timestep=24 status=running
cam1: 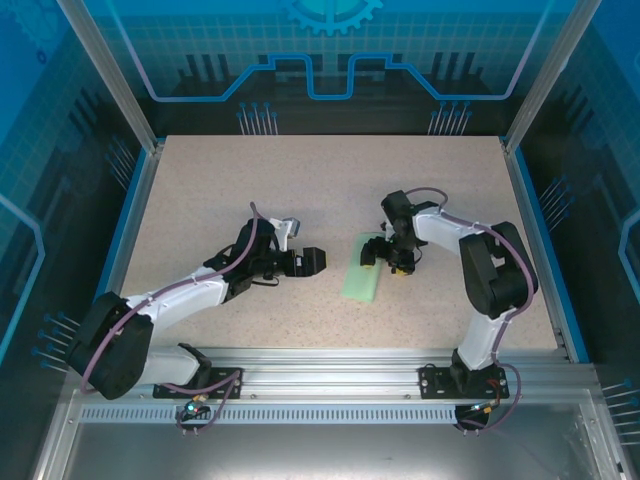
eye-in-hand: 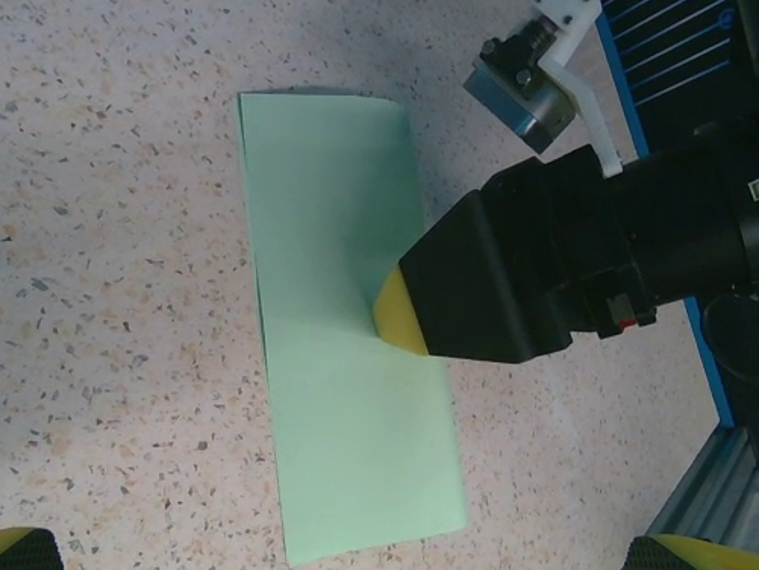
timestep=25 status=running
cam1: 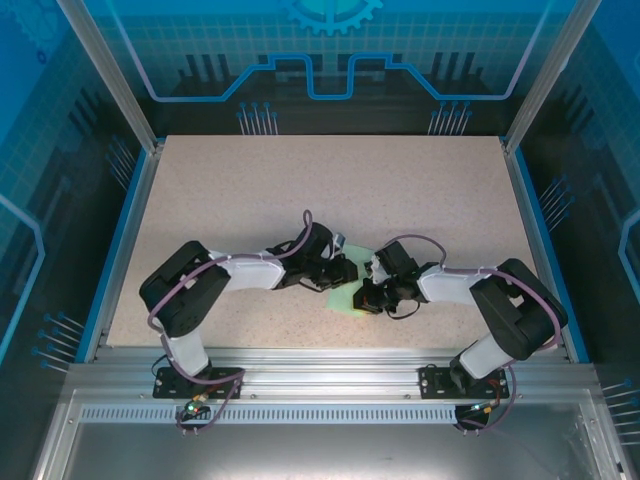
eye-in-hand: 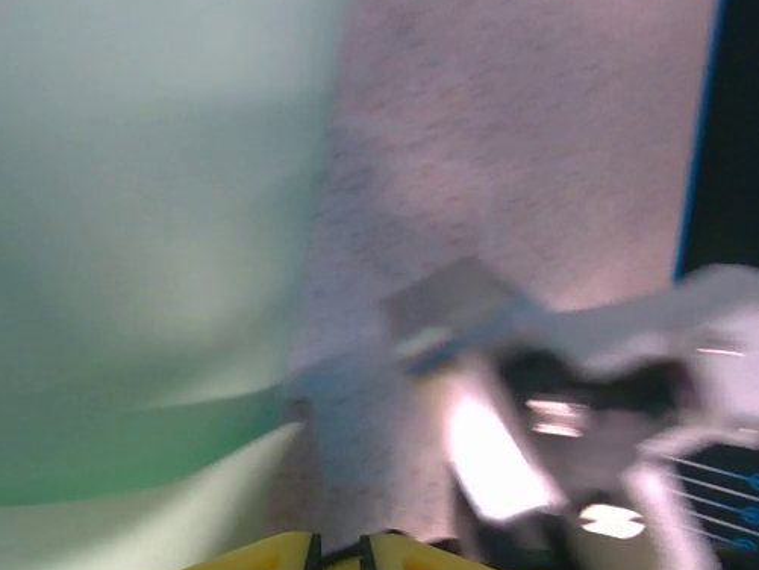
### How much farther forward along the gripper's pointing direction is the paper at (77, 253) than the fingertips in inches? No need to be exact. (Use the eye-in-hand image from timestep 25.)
The approach-axis offset between the TCP and the paper at (77, 253) is 1 in.

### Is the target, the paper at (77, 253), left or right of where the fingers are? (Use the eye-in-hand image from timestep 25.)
The side of the gripper that the paper at (77, 253) is on is the left.

